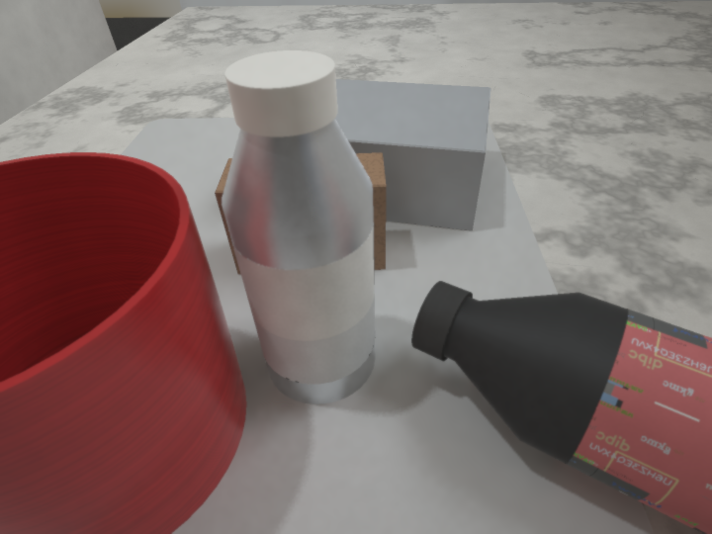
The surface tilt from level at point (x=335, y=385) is 89°.
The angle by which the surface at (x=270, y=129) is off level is 90°.
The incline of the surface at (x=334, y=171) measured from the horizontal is 65°.
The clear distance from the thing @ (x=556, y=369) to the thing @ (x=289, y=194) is 1.7 centimetres.
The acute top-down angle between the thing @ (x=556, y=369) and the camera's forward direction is 55°.
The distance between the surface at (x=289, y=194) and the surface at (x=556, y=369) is 9.7 centimetres.
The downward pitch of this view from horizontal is 42°.
